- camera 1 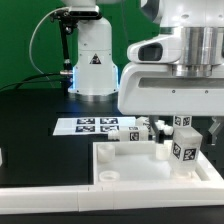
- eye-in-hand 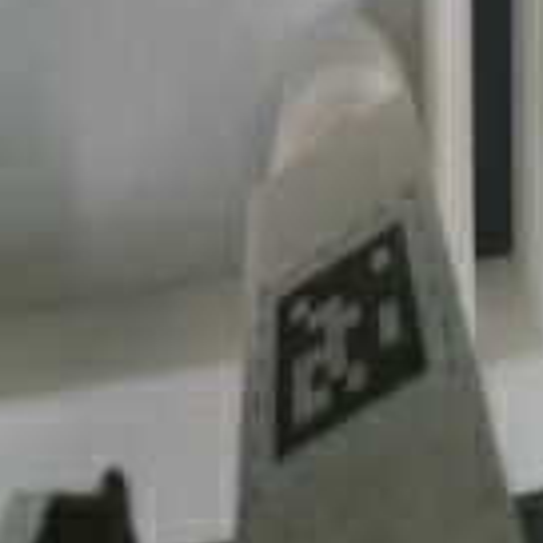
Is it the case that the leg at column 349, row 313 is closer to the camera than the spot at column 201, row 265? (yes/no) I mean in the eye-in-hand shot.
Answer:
yes
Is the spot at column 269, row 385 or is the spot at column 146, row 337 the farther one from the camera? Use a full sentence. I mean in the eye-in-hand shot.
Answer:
Of the spot at column 269, row 385 and the spot at column 146, row 337, the more remote from the camera is the spot at column 146, row 337.
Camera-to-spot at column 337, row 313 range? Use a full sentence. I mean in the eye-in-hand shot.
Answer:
Measured from the camera, the spot at column 337, row 313 is 3.6 inches away.
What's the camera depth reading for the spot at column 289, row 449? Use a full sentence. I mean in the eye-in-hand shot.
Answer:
Measured from the camera, the spot at column 289, row 449 is 3.3 inches away.
